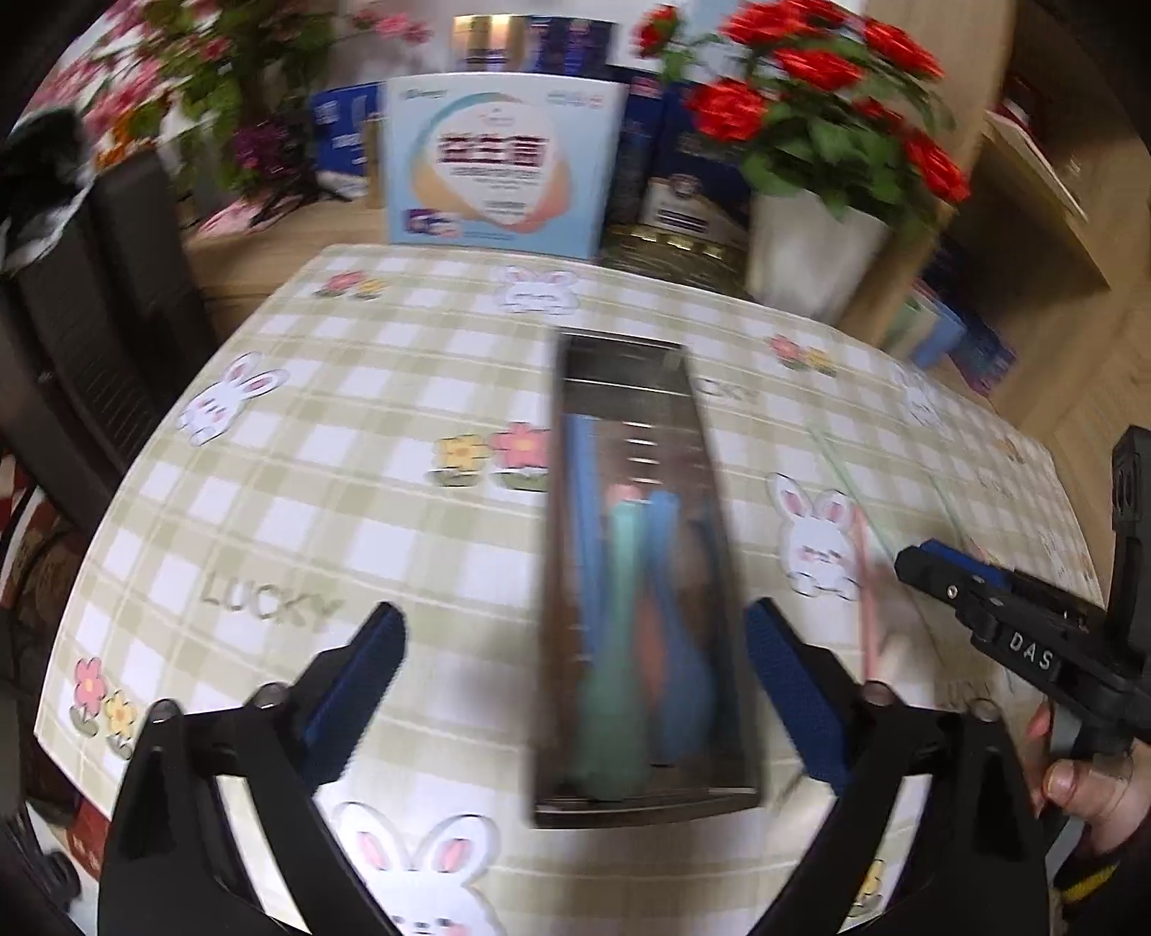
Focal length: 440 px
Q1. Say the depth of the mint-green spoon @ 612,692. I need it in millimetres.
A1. ~179 millimetres

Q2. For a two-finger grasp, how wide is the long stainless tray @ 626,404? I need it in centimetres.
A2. ~9.8 centimetres

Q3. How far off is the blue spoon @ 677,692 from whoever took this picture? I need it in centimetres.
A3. ~18.1 centimetres

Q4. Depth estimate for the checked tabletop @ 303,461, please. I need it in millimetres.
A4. ~246 millimetres

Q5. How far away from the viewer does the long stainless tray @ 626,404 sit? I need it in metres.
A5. ~0.314 metres

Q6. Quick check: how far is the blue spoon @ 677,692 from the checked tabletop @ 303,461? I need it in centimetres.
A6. ~25.3 centimetres

